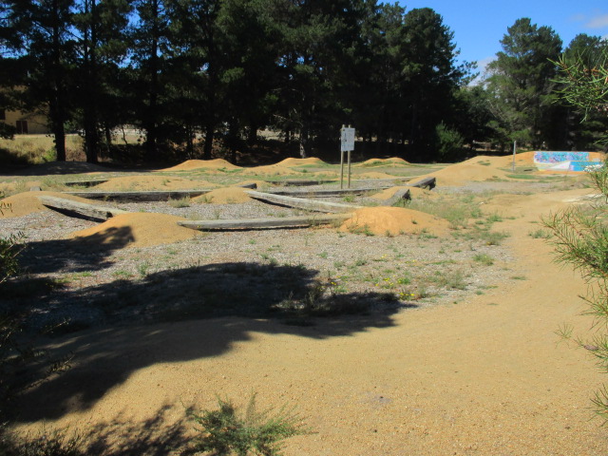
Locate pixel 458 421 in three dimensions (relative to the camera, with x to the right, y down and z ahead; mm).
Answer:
(1076, 1348, 3432)

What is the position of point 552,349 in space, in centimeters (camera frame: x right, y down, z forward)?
(254, 124, 504)

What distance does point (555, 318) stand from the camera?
240 inches

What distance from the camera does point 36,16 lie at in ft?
96.6

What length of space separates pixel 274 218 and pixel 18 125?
161ft

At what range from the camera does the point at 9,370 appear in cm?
441

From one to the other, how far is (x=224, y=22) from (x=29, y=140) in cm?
1921

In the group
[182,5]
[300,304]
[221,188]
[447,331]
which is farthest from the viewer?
[182,5]

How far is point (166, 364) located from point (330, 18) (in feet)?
125

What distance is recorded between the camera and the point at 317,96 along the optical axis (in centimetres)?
3875

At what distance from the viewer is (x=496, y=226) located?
12.8 metres

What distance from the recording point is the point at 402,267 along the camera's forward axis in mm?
8812

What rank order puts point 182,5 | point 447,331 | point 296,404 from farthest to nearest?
point 182,5 → point 447,331 → point 296,404

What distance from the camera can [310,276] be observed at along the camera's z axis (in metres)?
8.10

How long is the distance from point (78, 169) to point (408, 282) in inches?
1038

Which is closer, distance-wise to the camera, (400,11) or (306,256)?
(306,256)

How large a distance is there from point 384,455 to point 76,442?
206cm

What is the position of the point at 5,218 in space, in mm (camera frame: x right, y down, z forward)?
(-7427, -224, 12234)

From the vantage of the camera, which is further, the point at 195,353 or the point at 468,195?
the point at 468,195

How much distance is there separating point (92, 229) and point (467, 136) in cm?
5099

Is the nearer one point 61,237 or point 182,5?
point 61,237

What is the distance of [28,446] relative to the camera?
321 centimetres

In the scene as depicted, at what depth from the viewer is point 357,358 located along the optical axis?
4.58 m
